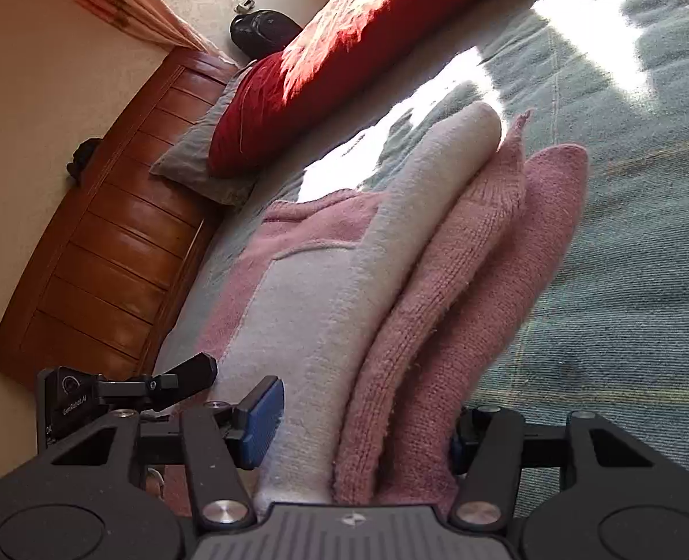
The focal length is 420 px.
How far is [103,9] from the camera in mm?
1362

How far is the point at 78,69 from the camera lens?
1338 mm

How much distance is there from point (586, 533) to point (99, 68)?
1917 millimetres

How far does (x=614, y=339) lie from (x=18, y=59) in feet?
6.52

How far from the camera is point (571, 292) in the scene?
22.3 centimetres

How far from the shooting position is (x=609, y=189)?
0.23m

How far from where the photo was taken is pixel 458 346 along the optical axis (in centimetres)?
10.6

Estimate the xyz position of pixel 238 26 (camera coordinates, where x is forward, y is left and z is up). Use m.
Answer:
(1.761, 0.512, 1.208)

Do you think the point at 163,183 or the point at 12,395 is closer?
the point at 12,395

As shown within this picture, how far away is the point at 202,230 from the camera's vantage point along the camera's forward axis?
4.693 ft

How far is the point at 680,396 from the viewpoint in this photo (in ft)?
0.47

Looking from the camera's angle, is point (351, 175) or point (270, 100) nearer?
point (351, 175)

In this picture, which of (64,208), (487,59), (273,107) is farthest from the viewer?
(64,208)

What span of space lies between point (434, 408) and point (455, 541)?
5.5 centimetres

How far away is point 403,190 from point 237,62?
201.3cm

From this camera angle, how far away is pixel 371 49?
28.32 inches

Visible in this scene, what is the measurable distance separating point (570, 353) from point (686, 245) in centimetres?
8.7

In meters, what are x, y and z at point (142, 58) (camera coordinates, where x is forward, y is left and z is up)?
(1.504, 0.855, 0.939)

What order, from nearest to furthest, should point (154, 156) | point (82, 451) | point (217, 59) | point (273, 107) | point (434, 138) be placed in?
point (82, 451), point (434, 138), point (273, 107), point (154, 156), point (217, 59)

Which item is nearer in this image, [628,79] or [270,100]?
[628,79]

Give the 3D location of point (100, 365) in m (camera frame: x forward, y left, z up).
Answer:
(1.164, 0.755, -0.259)

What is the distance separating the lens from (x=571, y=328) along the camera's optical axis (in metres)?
0.21

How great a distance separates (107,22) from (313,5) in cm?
122.6
